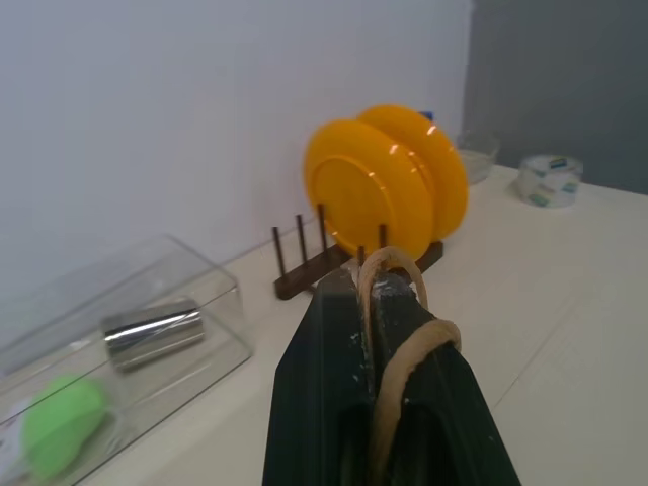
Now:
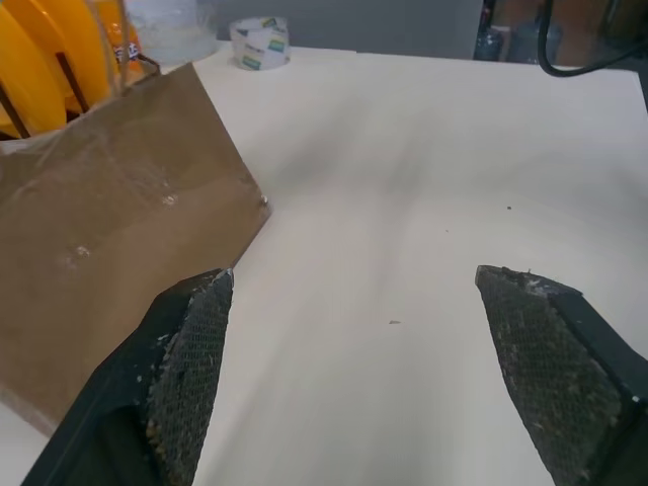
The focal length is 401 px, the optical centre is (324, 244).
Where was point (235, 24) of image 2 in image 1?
[526, 163]
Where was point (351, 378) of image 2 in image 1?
out of view
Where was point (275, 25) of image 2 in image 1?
[567, 166]
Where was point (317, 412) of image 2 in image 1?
out of view
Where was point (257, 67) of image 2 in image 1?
[544, 204]
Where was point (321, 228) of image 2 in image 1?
out of view
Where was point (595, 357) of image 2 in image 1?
on the gripper
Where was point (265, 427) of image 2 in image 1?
out of view
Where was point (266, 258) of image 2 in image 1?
out of view
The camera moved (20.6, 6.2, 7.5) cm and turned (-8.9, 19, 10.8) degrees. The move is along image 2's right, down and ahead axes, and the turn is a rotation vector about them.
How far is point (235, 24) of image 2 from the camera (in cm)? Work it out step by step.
Same point in image 1: (526, 163)
Lens distortion: small
Without the rotation = (526, 163) rotated by (8.9, -19, -10.8) degrees = (362, 83)
Disparity in x = 362 - 235 = 127 px
Pixels from centre = 362 - 324 = 38 px
Depth = (focal length * move right - pixels from centre * move ahead) / disparity = (401 * 20.6 - 38 * 7.5) / 127 = (8260.6 - 285) / 127 = 7975.6 / 127 = 62.8 cm
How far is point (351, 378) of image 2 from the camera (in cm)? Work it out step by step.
Same point in image 1: out of view, so can't triangulate
Depth ~ 21.9 cm
